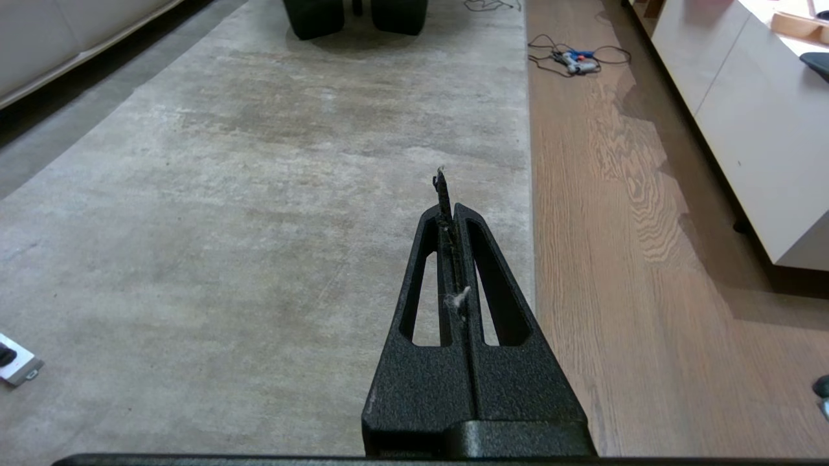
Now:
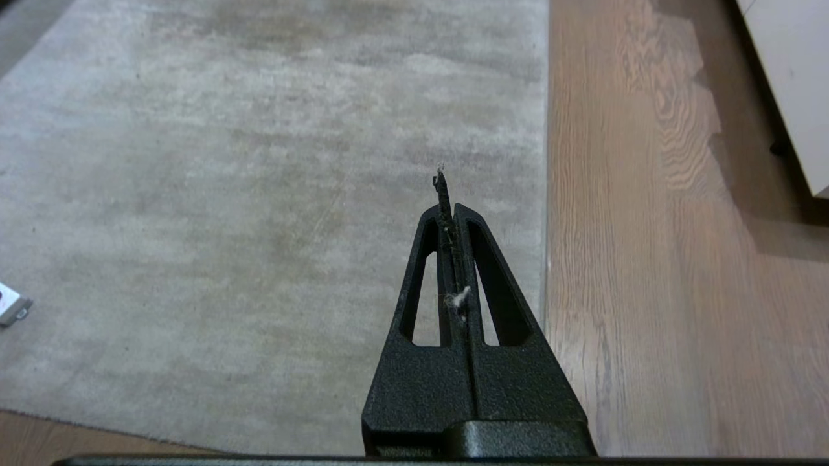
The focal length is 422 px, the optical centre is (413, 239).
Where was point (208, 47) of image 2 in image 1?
[231, 140]
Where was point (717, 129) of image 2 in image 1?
[685, 210]
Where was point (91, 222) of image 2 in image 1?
[110, 288]
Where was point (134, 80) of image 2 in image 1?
[164, 167]
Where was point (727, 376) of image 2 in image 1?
[720, 437]
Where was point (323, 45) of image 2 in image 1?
[333, 140]
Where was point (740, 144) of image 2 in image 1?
[706, 223]
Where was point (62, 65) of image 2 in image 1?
[102, 154]
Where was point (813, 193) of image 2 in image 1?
[773, 261]
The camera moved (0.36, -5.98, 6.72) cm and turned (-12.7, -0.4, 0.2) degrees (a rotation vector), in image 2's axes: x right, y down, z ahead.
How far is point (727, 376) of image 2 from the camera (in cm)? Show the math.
Same point in image 1: (720, 437)
Lens distortion: small
Without the rotation = (720, 437) rotated by (12.7, 0.4, -0.2) degrees = (702, 332)
Disparity in y = 332 − 376 = -44 px
Pixels from centre = 332 − 239 = 93 px
Depth = (focal length × move down − pixels from centre × move ahead) ÷ disparity = (422 × (-5.98) − 93 × 6.72) ÷ (-44) = (-2523.56 − 624.96) ÷ (-44) = -3148.52 ÷ (-44) = 71.6 cm
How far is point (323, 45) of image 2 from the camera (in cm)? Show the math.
Same point in image 1: (333, 140)
Lens distortion: small
Without the rotation = (333, 140) rotated by (12.7, 0.4, -0.2) degrees = (329, 35)
Disparity in y = 35 − 45 = -10 px
Pixels from centre = 35 − 239 = -204 px
Depth = (focal length × move down − pixels from centre × move ahead) ÷ disparity = (422 × (-5.98) − (-204) × 6.72) ÷ (-10) = (-2523.56 − (-1370.88)) ÷ (-10) = -1152.68 ÷ (-10) = 115.3 cm
